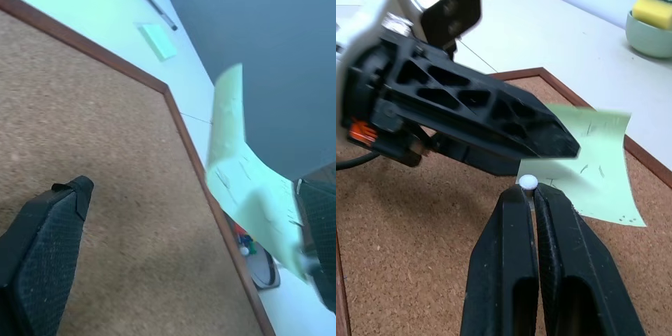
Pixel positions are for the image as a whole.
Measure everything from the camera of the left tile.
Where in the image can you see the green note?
(243, 184)

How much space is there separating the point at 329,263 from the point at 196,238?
0.146 m

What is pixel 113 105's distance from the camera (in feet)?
0.723

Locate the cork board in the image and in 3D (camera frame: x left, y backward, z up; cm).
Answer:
[38, 114], at (6.5, -15.5, 2.7)

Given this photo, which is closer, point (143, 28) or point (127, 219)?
point (127, 219)

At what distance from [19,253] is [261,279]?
29.1cm

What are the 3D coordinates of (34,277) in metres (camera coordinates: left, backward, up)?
(0.028, -0.064, -0.023)

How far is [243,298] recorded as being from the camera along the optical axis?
241 millimetres

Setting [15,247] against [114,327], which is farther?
[114,327]

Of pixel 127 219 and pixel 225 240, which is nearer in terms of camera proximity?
pixel 127 219

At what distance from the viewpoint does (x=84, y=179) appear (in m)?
0.111

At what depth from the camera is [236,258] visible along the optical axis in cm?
26.2

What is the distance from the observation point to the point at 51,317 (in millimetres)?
72

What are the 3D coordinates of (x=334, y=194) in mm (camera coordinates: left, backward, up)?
(-45, -83, -7)

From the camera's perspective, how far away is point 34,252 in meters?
0.064

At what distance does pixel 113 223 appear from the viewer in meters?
0.161

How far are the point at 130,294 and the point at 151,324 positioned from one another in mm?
18

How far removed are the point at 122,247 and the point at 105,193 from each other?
30 millimetres

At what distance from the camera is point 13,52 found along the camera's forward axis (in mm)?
161
